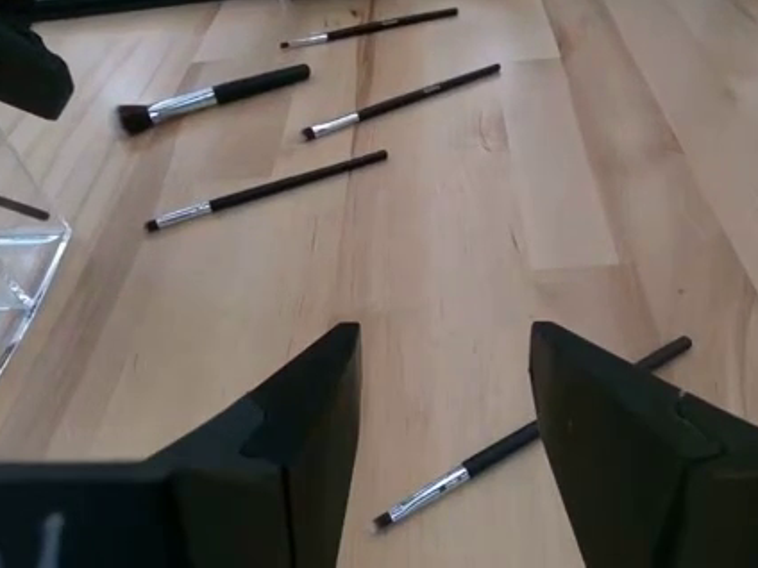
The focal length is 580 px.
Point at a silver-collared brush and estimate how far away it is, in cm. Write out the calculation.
Pixel: (138, 118)
Opposite edges: (119, 122), (306, 79)
Size in the image = √((306 - 119)² + (122 - 79)²) = 192 px
Actual size ≈ 12.9 cm
Distance = focal length × actual size / size in the image = 580 × 12.9 / 192 = 39.0 cm
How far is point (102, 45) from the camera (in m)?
0.498
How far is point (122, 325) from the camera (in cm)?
27.6
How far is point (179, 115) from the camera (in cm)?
40.1
